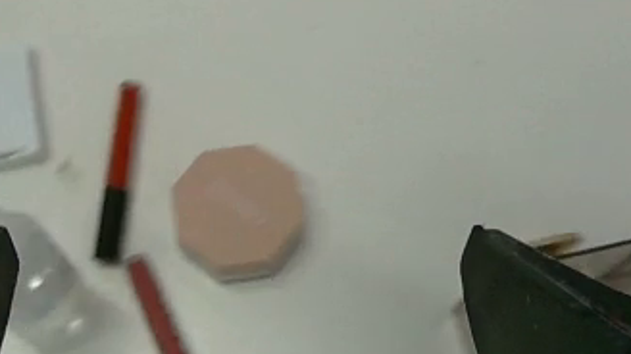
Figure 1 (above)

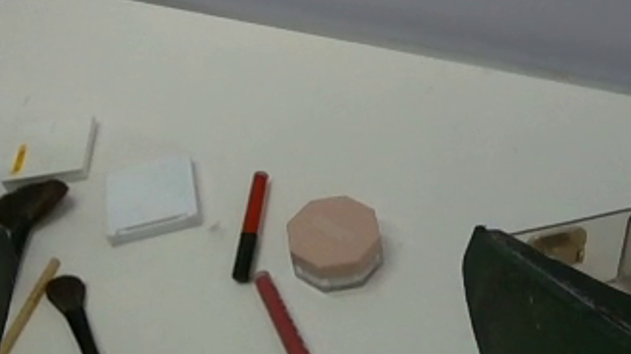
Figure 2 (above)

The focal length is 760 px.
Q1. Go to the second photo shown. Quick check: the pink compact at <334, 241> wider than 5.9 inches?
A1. Nope

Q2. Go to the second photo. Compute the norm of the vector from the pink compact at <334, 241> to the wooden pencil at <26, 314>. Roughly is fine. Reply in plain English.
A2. Around 9 inches, point to point.

